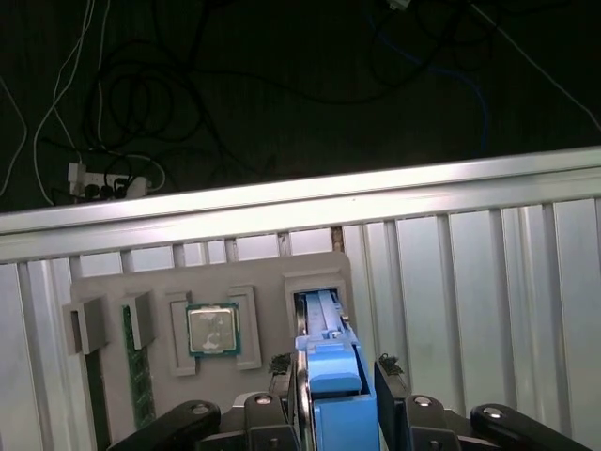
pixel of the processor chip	(213, 329)
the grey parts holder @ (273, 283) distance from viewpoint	27.0 cm
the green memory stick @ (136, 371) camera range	25.4 cm
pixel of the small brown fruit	small brown fruit not found
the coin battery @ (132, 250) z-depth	coin battery not found
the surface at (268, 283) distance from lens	27.0 cm
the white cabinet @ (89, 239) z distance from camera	white cabinet not visible
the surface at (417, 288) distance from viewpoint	27.9 cm
